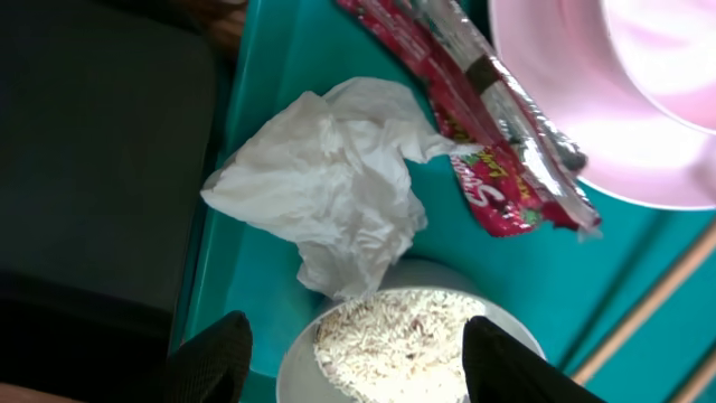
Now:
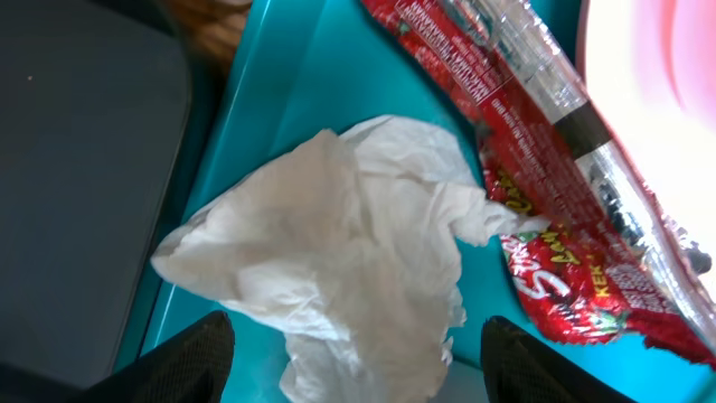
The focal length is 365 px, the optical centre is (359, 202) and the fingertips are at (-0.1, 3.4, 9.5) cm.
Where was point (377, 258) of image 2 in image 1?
[353, 177]
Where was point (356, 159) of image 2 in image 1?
[333, 111]
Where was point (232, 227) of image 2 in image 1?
[253, 164]
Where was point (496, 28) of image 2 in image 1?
[420, 6]
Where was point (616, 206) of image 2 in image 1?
[507, 125]
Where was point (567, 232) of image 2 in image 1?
[493, 151]
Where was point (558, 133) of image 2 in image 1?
[469, 79]
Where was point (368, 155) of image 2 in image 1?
[343, 107]
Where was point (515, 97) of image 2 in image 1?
[442, 55]
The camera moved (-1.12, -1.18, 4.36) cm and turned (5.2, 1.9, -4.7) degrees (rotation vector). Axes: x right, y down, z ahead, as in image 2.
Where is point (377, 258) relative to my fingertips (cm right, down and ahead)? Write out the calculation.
In image 1: (353, 177)
Lens distortion: small
Corrected for the turn = (353, 177) rotated by (-5.2, -1.9, 4.7) degrees = (342, 209)
Parallax in y = 209 − 258 = -49 px
Pixels from centre = 209 − 202 = 7 px
Depth = (focal length × move down − pixels from centre × move ahead) / parallax = (365 × (-1.18) − 7 × 4.36) / (-49) = (-430.7 − 30.52) / (-49) = -461.22 / (-49) = 9.4 cm
Right of the camera = (x − centre x) × depth / focal length = (377 − 359) × 9.4 / 365 = 0.5 cm
Down from the camera = (y − centre y) × depth / focal length = (258 − 202) × 9.4 / 365 = 1.4 cm
Offset = (right, down, depth) − fingertips = (0.5, 1.4, 9.4) − (-0.1, 3.4, 9.5) = (0.6, -2.0, -0.1) cm
Between the fingers? maybe
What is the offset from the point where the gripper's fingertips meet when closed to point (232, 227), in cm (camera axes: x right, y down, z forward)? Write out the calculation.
In image 1: (253, 164)
Lens distortion: small
Corrected for the turn = (253, 164) rotated by (-5.2, -1.9, 4.7) degrees = (243, 188)
Parallax in y = 188 − 227 = -39 px
Pixels from centre = 188 − 202 = -14 px
Depth = (focal length × move down − pixels from centre × move ahead) / parallax = (365 × (-1.18) − (-14) × 4.36) / (-39) = (-430.7 − (-61.04)) / (-39) = -369.66 / (-39) = 9.5 cm
Right of the camera = (x − centre x) × depth / focal length = (232 − 359) × 9.5 / 365 = -3.3 cm
Down from the camera = (y − centre y) × depth / focal length = (227 − 202) × 9.5 / 365 = 0.7 cm
Offset = (right, down, depth) − fingertips = (-3.3, 0.7, 9.5) − (-0.1, 3.4, 9.5) = (-3.2, -2.7, 0.0) cm
Between the fingers? no
